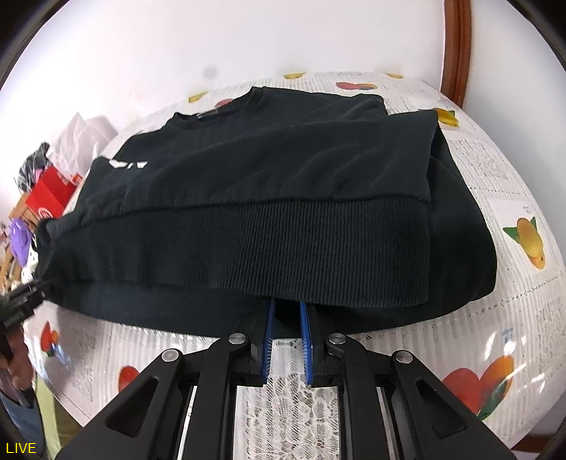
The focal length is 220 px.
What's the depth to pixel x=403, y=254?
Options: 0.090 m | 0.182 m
0.090 m

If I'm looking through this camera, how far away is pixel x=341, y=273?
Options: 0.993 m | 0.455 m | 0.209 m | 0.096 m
0.096 m

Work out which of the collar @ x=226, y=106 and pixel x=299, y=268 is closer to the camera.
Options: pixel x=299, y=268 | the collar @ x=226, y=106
pixel x=299, y=268

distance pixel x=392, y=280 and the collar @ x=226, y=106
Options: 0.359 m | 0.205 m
0.359 m

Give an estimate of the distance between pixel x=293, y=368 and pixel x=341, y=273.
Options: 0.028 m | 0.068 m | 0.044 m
0.068 m

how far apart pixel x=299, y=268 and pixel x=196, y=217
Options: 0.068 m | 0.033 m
0.068 m

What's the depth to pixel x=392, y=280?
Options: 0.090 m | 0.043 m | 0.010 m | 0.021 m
0.090 m

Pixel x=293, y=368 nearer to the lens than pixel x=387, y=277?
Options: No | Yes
No

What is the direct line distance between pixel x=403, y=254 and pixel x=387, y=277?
0.013 m

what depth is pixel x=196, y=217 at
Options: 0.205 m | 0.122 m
0.122 m

